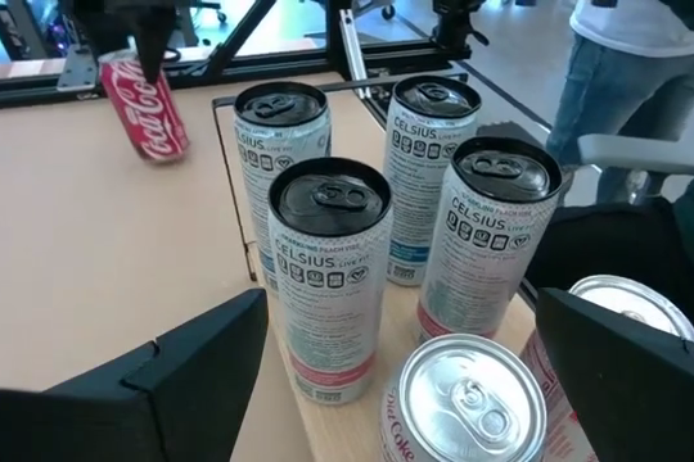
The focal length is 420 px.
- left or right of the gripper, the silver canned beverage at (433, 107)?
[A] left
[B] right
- B
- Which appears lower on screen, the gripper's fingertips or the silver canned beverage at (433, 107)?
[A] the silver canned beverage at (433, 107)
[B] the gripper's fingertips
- B
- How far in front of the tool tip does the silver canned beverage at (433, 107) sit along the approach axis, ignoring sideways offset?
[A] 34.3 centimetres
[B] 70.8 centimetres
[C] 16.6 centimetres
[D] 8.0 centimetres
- C
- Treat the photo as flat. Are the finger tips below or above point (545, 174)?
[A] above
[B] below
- B
